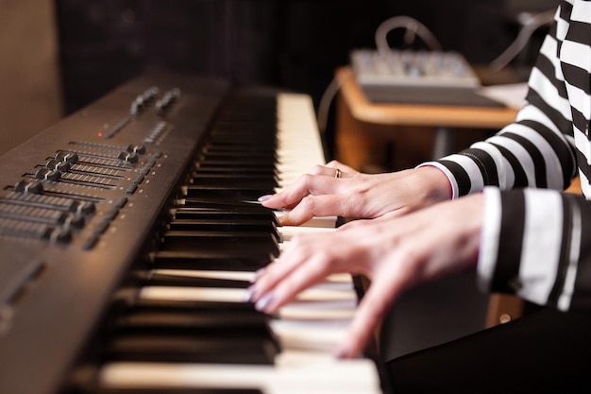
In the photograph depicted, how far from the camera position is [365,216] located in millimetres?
672

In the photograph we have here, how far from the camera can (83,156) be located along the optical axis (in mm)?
688

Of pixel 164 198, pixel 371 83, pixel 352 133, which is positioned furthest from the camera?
pixel 352 133

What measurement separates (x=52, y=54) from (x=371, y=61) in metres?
0.86

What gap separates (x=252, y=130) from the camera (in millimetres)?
1006

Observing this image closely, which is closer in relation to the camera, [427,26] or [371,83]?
[371,83]

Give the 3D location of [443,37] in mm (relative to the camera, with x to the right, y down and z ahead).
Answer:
(535, -578, 2006)

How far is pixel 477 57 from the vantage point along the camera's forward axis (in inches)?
80.0

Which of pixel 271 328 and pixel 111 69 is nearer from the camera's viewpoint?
pixel 271 328

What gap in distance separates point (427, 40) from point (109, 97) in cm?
134

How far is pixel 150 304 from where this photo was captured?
0.46 meters

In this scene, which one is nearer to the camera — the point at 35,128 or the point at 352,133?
the point at 35,128

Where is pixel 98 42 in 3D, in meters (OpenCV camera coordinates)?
(-0.57, -0.45, 1.61)

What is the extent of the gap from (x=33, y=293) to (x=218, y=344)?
14cm

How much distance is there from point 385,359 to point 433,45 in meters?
1.20

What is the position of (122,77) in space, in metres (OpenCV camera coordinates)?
(-0.52, -0.36, 1.66)

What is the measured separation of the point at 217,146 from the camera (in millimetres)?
906

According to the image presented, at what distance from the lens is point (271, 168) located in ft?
2.70

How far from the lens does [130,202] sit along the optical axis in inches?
22.2

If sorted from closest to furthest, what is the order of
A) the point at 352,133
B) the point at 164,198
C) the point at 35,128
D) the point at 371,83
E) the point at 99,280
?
1. the point at 99,280
2. the point at 164,198
3. the point at 35,128
4. the point at 371,83
5. the point at 352,133

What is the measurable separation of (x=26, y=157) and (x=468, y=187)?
0.55 m

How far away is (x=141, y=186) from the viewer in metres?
0.62

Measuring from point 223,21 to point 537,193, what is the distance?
4.46 feet
